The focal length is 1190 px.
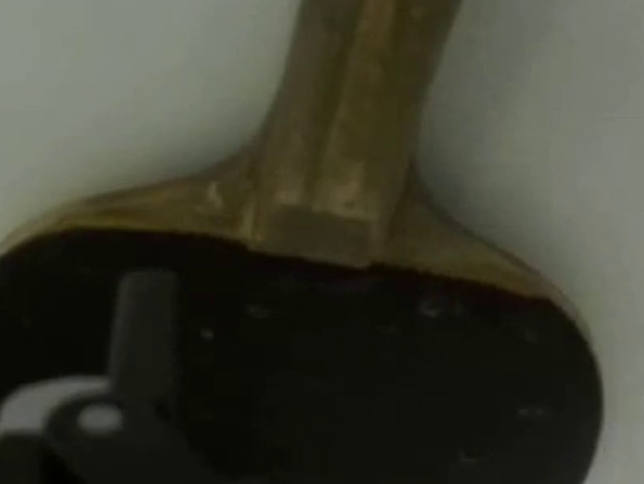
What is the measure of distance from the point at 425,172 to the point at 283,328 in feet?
0.141

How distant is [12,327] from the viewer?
9.79 inches

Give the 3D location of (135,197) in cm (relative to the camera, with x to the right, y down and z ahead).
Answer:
(-3.8, -0.9, 24.0)

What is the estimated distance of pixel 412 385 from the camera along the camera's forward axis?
257 millimetres

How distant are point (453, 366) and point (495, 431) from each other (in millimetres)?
22

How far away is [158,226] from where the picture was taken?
0.235 m

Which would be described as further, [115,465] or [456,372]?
[456,372]

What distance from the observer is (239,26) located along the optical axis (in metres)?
0.220

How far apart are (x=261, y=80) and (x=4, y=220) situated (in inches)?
2.62

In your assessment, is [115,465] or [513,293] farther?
[513,293]

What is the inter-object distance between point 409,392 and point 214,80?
0.080 metres

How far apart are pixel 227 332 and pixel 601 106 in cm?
8.6

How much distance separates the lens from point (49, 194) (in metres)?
0.246

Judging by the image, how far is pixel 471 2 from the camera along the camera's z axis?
218 mm

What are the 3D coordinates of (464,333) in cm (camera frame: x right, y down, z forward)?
(2.9, 1.9, 24.9)

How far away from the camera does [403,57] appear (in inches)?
8.09

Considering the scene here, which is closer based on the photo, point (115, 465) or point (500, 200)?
point (115, 465)

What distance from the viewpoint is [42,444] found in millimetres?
117

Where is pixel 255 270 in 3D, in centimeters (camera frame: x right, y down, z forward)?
(-1.4, 0.6, 23.8)

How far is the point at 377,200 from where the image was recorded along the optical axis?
8.87 inches
